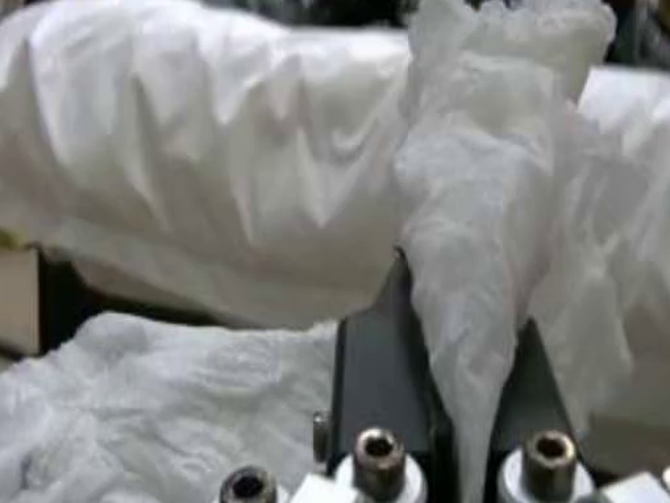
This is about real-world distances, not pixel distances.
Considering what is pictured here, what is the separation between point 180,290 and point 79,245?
110 mm

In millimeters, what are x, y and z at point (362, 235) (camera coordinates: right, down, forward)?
(21, -8, 490)

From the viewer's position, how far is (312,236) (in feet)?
1.67

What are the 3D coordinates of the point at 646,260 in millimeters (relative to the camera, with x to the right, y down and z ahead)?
(196, 4, 389)

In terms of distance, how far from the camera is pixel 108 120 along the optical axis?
0.58 meters

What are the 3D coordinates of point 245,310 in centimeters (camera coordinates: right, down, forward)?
(-7.5, 3.8, 54.3)

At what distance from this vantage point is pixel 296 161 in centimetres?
52.3

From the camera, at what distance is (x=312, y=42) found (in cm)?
53.9

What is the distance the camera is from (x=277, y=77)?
53.3 centimetres

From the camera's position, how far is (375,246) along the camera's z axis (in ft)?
1.60

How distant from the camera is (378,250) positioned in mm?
486

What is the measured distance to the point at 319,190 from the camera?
1.675ft

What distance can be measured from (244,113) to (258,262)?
9.2 centimetres

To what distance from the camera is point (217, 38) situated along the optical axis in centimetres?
56.4
